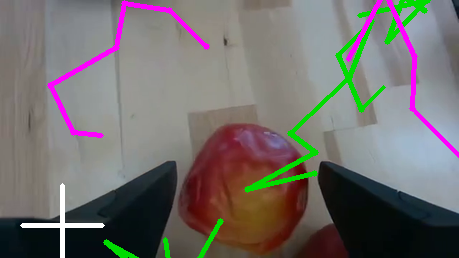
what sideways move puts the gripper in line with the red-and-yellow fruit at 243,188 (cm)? I'd say 0.5 centimetres to the left.
